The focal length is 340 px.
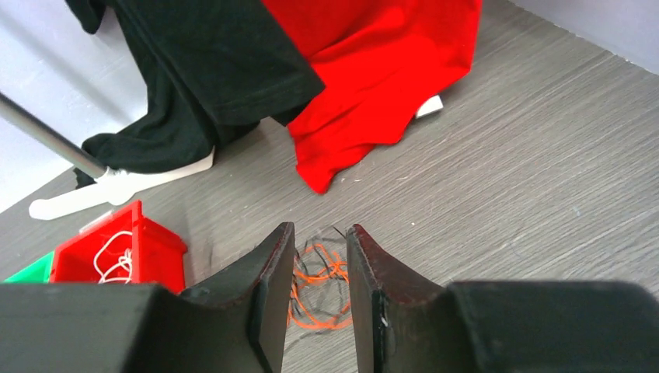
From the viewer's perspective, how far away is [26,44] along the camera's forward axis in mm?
507

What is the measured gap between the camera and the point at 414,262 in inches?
11.83

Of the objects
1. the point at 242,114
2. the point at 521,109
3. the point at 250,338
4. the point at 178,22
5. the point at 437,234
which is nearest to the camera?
the point at 250,338

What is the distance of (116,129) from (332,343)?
1.961 feet

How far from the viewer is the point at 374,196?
0.351 meters

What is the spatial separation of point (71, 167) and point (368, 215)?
61.9 cm

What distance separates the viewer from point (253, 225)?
39.2cm

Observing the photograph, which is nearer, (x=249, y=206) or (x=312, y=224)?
(x=312, y=224)

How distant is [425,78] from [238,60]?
0.707 feet

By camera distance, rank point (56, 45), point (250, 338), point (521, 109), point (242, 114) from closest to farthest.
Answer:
1. point (250, 338)
2. point (242, 114)
3. point (521, 109)
4. point (56, 45)

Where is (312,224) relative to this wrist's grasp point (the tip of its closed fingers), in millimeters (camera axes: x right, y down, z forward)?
(-11, 18, 214)

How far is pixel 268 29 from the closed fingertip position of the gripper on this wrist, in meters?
0.155

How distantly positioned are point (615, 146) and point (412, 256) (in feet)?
0.647

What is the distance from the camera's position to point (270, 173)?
426 millimetres

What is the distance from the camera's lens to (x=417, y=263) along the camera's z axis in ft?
0.982

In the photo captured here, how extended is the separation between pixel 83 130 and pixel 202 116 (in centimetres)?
42.1

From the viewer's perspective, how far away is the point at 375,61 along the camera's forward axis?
42.5 centimetres

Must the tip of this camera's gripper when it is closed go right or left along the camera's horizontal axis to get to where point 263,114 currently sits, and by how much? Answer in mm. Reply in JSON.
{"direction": "left", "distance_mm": 45}

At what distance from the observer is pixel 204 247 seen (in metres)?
0.404

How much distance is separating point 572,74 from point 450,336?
40.4 cm

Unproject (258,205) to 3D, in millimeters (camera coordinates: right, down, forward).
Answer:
(-81, 18, 406)

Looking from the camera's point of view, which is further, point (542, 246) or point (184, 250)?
point (184, 250)

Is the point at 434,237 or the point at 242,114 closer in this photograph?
the point at 242,114

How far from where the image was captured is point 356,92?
16.56 inches

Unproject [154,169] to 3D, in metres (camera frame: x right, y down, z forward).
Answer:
(-0.245, -0.031, 0.479)

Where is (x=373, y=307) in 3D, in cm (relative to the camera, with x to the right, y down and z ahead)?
(1.0, 2.3, 6.7)

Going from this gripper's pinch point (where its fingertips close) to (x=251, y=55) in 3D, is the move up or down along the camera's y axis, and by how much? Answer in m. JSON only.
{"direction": "up", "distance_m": 0.111}
